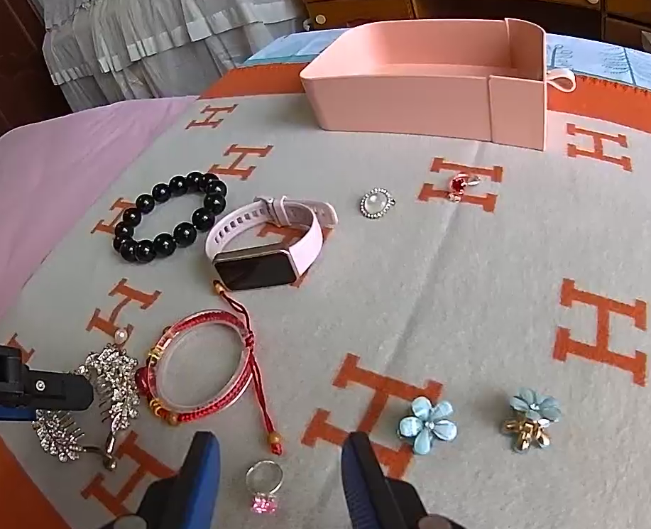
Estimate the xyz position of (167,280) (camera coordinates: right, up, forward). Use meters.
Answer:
(-0.098, -0.009, 0.258)

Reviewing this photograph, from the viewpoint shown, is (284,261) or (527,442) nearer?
(527,442)

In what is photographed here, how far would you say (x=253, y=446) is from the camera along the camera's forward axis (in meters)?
0.169

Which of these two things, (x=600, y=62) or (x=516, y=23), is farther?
(x=600, y=62)

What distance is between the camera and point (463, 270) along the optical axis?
20.5cm

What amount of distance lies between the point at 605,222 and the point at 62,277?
378 mm

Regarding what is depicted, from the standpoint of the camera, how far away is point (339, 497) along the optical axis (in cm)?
14.6

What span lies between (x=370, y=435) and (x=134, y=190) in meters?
0.302

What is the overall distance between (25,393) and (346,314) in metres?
0.154

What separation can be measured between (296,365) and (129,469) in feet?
0.315

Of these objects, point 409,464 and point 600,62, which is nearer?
point 409,464

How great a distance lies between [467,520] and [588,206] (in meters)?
0.177

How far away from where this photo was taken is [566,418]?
0.143 m

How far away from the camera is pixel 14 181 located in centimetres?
95.5

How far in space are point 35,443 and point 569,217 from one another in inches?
12.98

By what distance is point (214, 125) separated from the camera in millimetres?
397

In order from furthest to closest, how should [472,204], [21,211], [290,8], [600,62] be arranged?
1. [290,8]
2. [21,211]
3. [600,62]
4. [472,204]

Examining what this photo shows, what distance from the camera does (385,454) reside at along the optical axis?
0.504 ft

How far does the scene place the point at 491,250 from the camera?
208 millimetres

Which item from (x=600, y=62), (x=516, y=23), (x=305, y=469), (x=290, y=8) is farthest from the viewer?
(x=290, y=8)

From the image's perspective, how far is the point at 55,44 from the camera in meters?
1.689

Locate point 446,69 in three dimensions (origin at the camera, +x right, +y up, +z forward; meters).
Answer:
(0.111, 0.178, 0.355)

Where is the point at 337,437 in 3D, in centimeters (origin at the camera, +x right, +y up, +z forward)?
(0.6, -6.9, 16.4)
